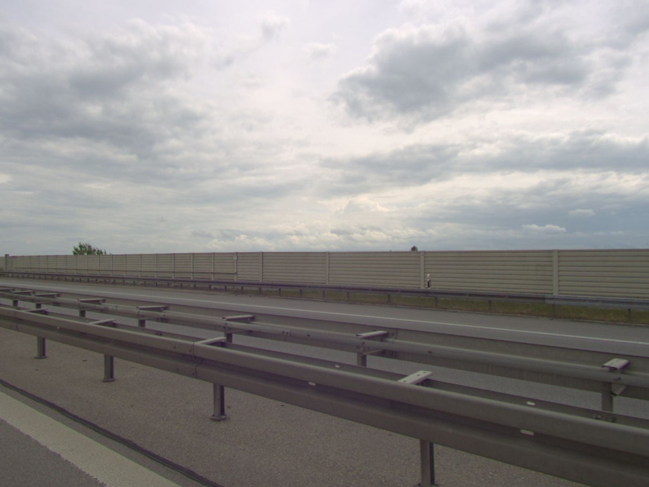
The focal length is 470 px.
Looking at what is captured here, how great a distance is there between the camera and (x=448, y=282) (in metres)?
19.8

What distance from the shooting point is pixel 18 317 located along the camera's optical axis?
36.3 ft

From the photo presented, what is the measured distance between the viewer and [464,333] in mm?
11169

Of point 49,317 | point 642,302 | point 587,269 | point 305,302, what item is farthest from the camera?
point 305,302

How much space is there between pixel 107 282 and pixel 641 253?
3048cm

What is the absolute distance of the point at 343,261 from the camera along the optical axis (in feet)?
75.1

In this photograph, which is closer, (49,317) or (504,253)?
(49,317)

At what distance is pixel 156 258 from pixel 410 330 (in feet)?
78.8

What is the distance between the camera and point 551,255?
1768 cm

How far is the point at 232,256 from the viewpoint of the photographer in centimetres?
2656

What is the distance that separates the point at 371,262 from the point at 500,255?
5.58 meters

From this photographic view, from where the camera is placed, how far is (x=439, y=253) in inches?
791

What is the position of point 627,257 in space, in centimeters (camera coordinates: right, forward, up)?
(982, 1637, -45)

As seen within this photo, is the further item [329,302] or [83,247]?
[83,247]

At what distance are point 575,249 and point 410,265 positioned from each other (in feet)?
20.2

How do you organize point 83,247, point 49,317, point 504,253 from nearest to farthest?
point 49,317 < point 504,253 < point 83,247

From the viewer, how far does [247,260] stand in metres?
25.9

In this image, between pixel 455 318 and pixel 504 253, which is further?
pixel 504 253

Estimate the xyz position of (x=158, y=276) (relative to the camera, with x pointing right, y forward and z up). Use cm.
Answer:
(-1126, 3087, -219)

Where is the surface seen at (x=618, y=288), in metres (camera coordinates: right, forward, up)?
(9.60, 16.50, -1.44)

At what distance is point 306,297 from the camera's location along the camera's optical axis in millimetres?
22559

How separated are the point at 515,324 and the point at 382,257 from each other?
8431mm

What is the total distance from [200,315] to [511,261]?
1175 cm
